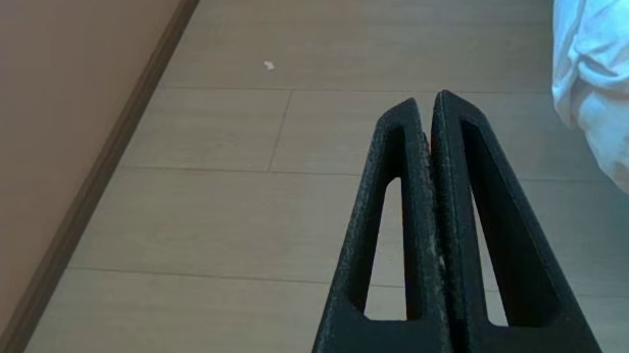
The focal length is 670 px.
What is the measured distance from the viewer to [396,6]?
4.419 feet

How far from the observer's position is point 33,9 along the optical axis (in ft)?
3.03

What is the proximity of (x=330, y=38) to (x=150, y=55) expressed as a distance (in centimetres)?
34.0

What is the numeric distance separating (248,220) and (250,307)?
151 mm

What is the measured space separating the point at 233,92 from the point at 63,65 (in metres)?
0.31

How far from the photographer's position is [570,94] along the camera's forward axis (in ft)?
1.82

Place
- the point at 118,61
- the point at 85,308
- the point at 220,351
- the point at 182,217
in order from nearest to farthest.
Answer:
the point at 220,351, the point at 85,308, the point at 182,217, the point at 118,61

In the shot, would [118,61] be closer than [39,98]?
No

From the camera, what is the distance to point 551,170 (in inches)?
38.99

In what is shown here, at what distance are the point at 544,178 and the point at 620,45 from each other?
552 mm

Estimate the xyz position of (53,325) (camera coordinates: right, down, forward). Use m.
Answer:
(-0.351, 0.202, 0.948)

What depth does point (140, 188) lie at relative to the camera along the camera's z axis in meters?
1.09

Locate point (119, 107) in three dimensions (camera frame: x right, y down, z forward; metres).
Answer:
(-0.325, -0.118, 1.157)

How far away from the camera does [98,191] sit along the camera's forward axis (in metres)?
1.08

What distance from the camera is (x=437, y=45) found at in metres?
1.25

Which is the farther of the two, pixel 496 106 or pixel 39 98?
pixel 496 106

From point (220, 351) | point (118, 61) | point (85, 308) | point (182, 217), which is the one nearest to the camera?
point (220, 351)

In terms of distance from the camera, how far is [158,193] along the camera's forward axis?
108.2cm

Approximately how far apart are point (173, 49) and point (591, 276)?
0.88m

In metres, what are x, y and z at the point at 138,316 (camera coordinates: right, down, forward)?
(-0.235, 0.189, 0.935)

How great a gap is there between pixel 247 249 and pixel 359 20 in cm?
57.4

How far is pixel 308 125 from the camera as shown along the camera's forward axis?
3.752 feet
